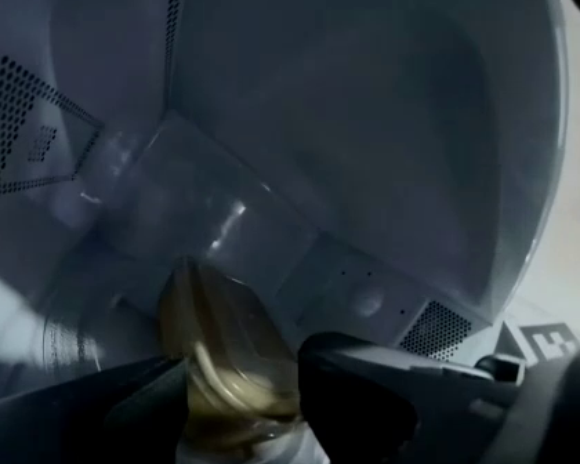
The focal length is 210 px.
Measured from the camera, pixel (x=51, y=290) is 0.076 metres away.
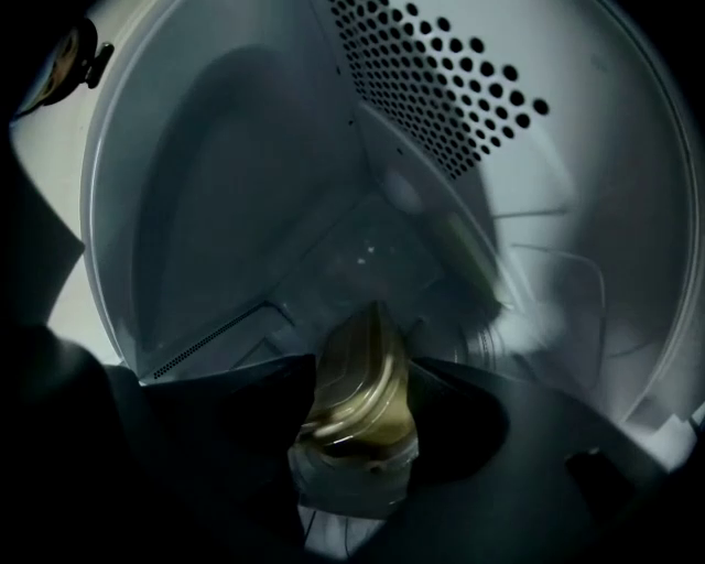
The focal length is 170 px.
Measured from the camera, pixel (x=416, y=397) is 0.074 metres away.
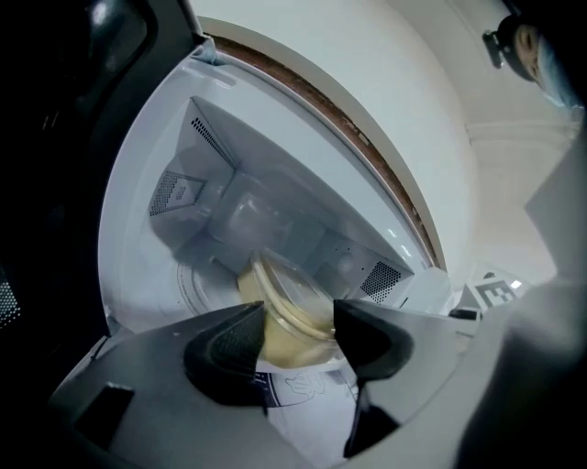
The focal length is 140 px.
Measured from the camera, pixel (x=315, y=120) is 0.069 metres away.
